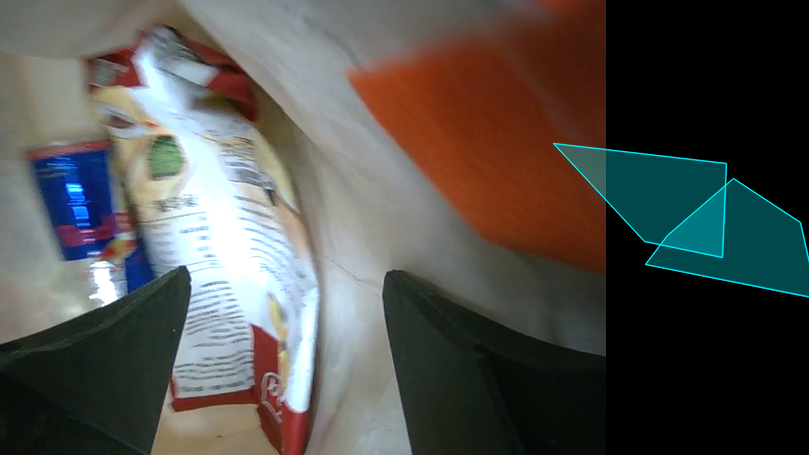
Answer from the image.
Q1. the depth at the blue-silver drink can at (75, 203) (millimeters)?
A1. 231

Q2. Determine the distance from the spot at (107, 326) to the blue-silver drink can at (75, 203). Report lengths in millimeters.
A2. 176

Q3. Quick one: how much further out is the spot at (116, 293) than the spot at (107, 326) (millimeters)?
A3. 158

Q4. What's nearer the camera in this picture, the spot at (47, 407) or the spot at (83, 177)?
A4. spot at (47, 407)

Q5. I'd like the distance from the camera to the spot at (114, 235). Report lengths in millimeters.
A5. 240

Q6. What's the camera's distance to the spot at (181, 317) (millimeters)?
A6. 135

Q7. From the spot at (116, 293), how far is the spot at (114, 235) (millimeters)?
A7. 38

